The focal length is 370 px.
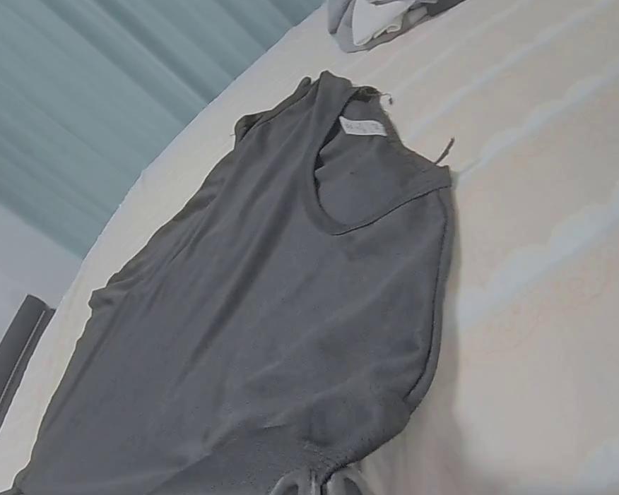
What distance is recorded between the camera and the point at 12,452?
550 millimetres

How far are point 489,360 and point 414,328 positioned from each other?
3.1cm

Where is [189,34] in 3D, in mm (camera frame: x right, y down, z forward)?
(-539, -975, 1506)

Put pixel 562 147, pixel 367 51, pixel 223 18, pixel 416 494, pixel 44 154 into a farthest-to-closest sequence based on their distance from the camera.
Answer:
pixel 44 154
pixel 223 18
pixel 367 51
pixel 562 147
pixel 416 494

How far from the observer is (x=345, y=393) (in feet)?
0.442

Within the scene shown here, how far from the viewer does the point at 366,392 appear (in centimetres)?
12.8

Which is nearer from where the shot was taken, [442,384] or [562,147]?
[442,384]

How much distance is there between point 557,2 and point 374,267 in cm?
26.6

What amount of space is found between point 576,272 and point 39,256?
2949 mm

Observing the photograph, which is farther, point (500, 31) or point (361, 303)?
point (500, 31)

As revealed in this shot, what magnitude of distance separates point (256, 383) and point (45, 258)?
2830 millimetres

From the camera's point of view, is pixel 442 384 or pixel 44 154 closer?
pixel 442 384

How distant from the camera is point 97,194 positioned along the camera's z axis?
6.967 ft

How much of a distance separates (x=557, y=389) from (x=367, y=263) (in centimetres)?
10.5

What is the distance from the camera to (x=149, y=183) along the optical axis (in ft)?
3.552

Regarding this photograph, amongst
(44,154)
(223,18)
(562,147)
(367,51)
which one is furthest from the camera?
(44,154)

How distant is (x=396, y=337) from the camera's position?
14.1 centimetres

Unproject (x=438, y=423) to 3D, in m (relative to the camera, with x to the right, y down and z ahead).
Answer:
(0.047, 0.063, 0.120)

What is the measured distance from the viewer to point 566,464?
86 mm

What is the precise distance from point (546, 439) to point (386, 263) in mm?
102

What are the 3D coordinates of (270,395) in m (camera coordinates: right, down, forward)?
(-0.019, 0.070, 0.165)

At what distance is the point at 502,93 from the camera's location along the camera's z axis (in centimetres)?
20.5

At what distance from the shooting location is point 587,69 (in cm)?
16.6
